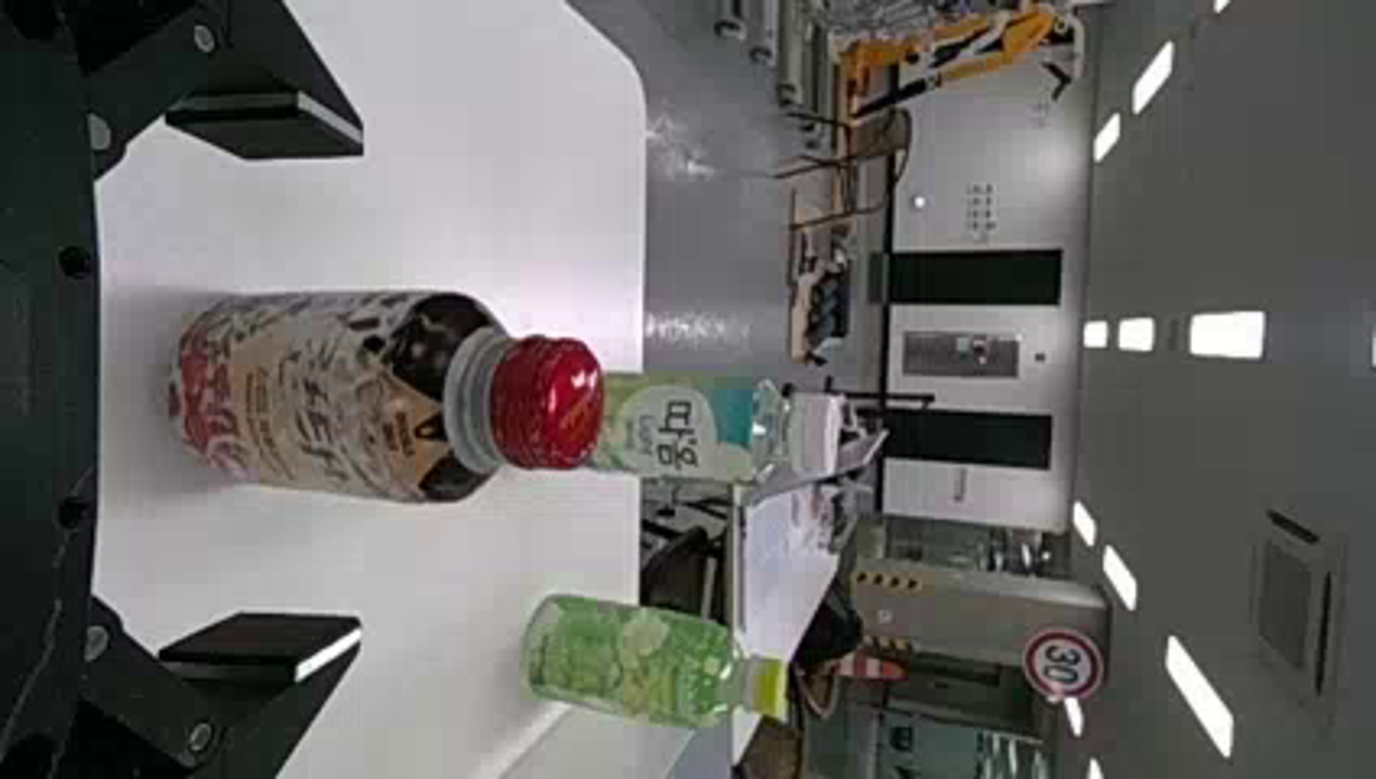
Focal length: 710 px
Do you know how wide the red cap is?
1.2 inches
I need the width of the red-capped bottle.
2.3 inches
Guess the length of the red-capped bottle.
5.3 inches
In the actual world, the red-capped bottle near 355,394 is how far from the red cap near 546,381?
2.0 inches
